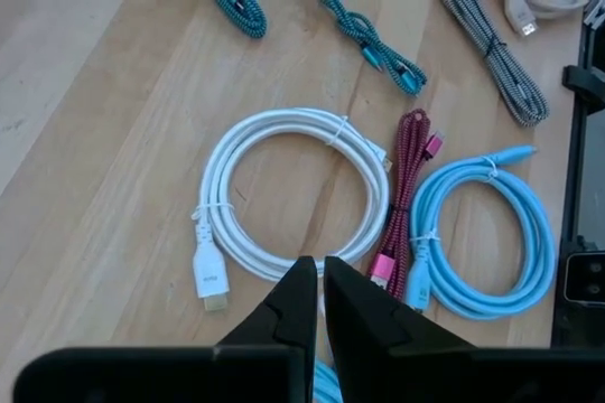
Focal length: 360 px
| left or right the blue coil at [483, 240] | right |
